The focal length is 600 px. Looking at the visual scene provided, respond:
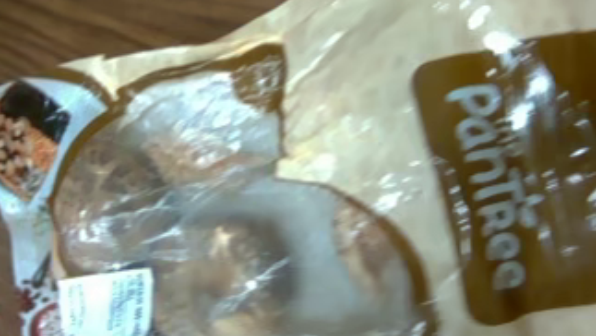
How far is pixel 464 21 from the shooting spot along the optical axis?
15.7 centimetres

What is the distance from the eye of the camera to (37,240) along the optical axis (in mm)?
217

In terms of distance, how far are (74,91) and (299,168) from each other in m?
0.090

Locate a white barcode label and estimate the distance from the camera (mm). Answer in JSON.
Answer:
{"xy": [113, 331], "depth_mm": 199}

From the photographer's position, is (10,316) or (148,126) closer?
(148,126)

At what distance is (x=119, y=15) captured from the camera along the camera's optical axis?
9.23 inches

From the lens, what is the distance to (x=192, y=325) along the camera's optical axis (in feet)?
0.609

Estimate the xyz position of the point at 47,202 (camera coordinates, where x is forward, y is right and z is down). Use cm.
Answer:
(21.2, -9.0, 1.2)

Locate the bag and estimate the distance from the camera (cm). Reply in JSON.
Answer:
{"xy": [440, 163], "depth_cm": 15.0}

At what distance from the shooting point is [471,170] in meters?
0.149

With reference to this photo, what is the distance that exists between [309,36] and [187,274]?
0.271 feet

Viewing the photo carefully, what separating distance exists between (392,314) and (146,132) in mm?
98

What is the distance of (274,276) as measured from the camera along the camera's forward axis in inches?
6.86

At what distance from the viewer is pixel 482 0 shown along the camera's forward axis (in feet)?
0.519

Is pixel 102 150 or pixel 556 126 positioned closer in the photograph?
pixel 556 126

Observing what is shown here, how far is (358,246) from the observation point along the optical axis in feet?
0.530

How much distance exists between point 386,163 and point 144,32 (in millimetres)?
120

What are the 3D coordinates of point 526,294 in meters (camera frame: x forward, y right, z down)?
(0.147, 0.056, 0.031)
